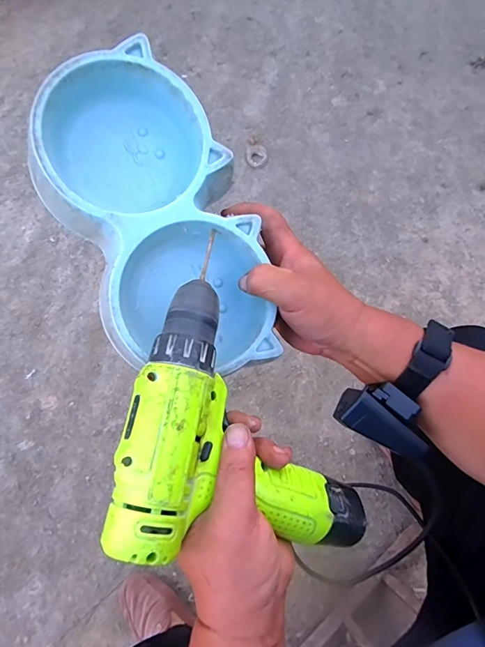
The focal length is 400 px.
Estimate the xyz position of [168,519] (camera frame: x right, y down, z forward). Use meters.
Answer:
(-0.044, 0.115, 0.235)

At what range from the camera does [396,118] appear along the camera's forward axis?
1.128 m

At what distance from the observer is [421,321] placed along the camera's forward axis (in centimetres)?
95.0

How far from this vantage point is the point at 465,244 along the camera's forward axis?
1.001m

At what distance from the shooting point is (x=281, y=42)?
3.999 feet

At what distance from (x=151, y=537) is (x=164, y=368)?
0.319 feet

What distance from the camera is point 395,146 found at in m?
1.101

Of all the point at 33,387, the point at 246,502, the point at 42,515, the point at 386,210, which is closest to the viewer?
the point at 246,502

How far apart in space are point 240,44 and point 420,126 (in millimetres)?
587

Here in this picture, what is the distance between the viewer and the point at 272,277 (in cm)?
30.4

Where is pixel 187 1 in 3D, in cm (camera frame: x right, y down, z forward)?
(-17.5, -101.9, 126.2)

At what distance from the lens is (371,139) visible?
1.101 meters

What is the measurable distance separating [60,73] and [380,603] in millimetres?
878

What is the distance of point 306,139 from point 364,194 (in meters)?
0.235

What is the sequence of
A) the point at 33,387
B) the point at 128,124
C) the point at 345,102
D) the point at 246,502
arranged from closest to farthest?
the point at 246,502, the point at 128,124, the point at 33,387, the point at 345,102

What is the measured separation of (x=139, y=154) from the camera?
13.09 inches

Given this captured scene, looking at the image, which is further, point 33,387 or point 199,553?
point 33,387

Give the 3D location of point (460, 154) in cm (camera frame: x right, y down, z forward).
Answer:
(61.4, -47.6, 112.5)

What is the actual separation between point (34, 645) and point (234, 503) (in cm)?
76.9

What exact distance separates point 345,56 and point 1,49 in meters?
1.011

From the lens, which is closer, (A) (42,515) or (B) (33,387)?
(A) (42,515)

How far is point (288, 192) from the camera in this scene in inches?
41.16

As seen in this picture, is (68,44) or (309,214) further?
(68,44)
